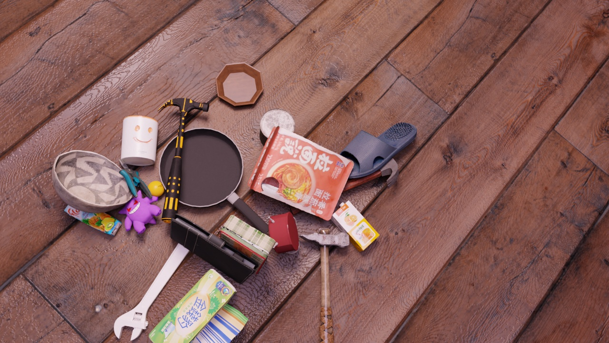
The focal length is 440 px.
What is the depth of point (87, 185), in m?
0.97
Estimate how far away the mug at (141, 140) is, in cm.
107.5
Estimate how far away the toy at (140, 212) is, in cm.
104.4
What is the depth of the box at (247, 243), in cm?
97.9
